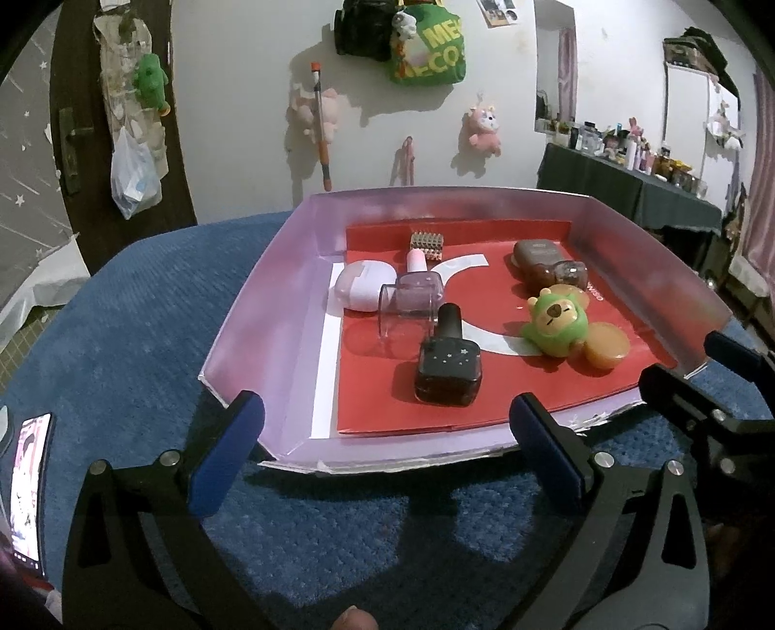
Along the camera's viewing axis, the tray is 14 cm out.
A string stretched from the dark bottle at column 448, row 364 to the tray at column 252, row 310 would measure 10 cm.
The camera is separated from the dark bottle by 15 cm.
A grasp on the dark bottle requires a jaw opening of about 3 cm.
